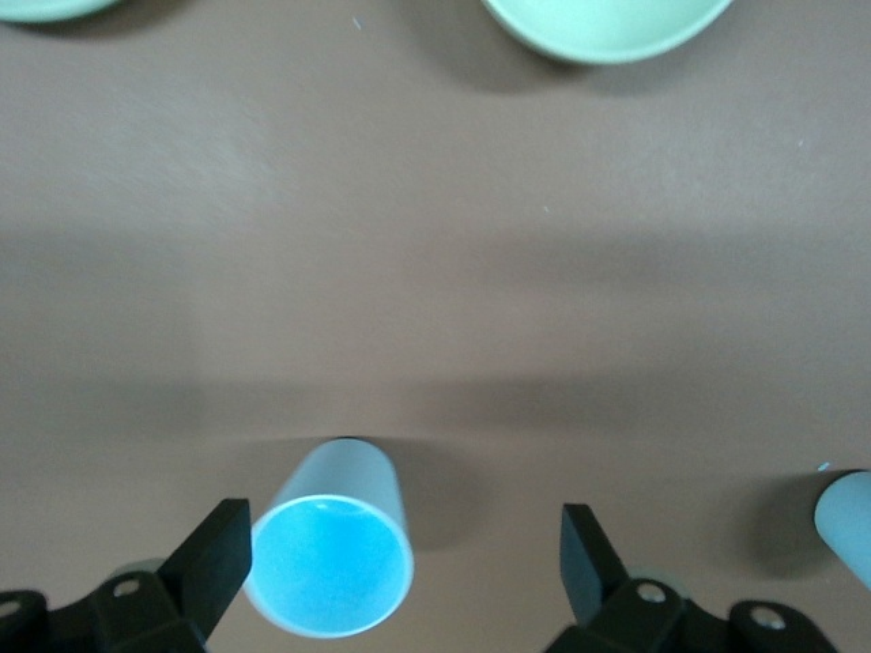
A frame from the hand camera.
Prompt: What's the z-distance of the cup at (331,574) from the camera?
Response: About 28.2 centimetres.

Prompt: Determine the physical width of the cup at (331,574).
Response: Maybe 7.5 centimetres.

